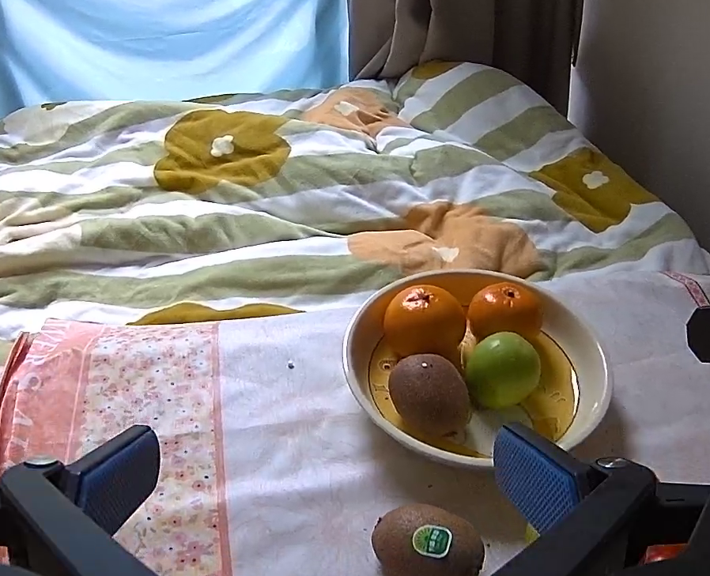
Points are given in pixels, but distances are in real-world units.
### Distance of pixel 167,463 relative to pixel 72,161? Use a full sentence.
The direct distance between pixel 72,161 and pixel 167,463 works out to 908 millimetres.

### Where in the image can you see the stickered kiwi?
427,545

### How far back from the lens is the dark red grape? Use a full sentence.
I can't answer that: there isn't a dark red grape in the photo.

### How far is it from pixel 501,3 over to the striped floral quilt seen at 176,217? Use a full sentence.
A straight line from pixel 501,3 to the striped floral quilt seen at 176,217 would be 1021 millimetres long.

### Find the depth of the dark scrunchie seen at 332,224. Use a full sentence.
I'd need a view that shows the dark scrunchie, and this one doesn't.

